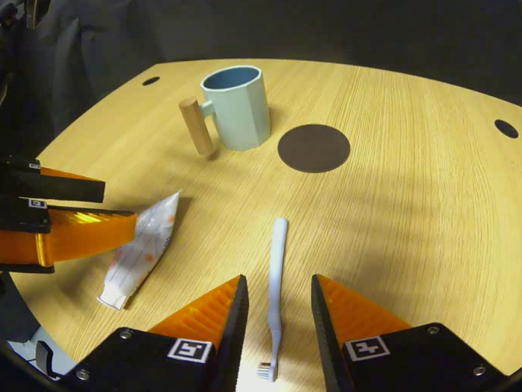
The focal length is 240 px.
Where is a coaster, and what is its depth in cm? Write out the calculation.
Location: (314, 148)
Edges: (277, 149), (350, 149)
Span in the image = 350 − 277 = 73 px
Actual span ≈ 8.7 cm
Distance from the camera = focal length × actual span / span in the image = 240 × 8.7 / 73 = 28.6 cm
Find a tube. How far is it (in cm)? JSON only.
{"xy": [141, 249], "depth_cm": 19.5}
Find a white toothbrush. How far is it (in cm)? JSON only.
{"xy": [277, 289], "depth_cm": 17.7}
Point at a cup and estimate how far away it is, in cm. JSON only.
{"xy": [238, 107], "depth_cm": 24.9}
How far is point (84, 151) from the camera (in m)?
0.366
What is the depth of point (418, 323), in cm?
13.7
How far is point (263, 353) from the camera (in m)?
0.142
